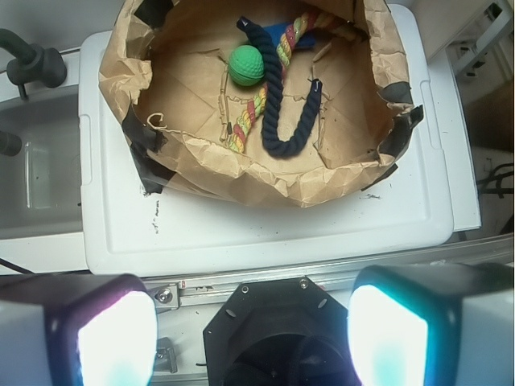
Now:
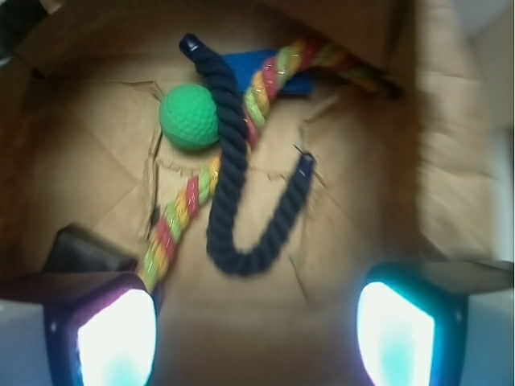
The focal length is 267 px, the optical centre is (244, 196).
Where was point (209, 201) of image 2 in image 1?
[261, 115]
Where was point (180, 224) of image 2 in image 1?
[247, 127]
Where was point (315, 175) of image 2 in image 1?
[322, 94]
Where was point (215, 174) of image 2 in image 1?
[263, 96]
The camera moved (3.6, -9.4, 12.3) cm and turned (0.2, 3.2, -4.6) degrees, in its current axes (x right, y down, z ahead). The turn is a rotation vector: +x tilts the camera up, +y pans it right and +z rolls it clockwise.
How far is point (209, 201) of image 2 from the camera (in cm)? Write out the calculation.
In image 1: (261, 115)
Lens distortion: small
Without the rotation = (261, 115) rotated by (-0.2, -3.2, 4.6) degrees = (252, 117)
Parallax in y = 117 - 201 = -84 px
Pixels from centre = 117 - 196 = -79 px
Depth = (focal length × move down - pixels from centre × move ahead) / parallax = (267 × (-9.4) - (-79) × 12.3) / (-84) = (-2509.8 - (-971.7)) / (-84) = -1538.1 / (-84) = 18.3 cm
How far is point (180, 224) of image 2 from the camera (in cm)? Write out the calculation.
In image 1: (247, 127)
Lens distortion: small
Without the rotation = (247, 127) rotated by (-0.2, -3.2, 4.6) degrees = (238, 128)
Parallax in y = 128 - 224 = -96 px
Pixels from centre = 128 - 196 = -68 px
Depth = (focal length × move down - pixels from centre × move ahead) / parallax = (267 × (-9.4) - (-68) × 12.3) / (-96) = (-2509.8 - (-836.4)) / (-96) = -1673.4 / (-96) = 17.4 cm
